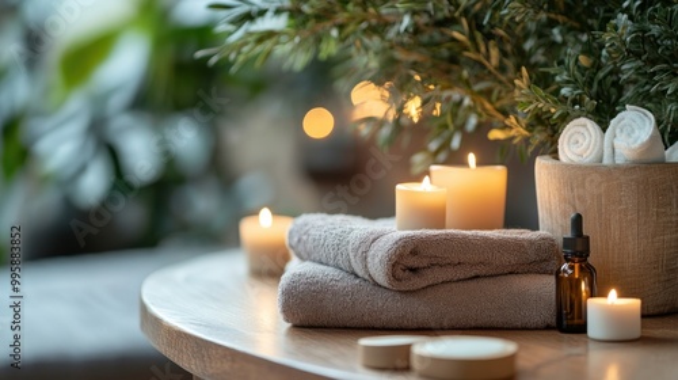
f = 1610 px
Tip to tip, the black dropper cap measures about 0.1 ft.
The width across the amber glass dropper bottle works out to 0.1 ft.
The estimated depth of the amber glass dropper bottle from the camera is 4.5 ft.
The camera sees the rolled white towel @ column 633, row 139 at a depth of 4.5 ft.
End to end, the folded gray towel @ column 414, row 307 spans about 0.8 ft.
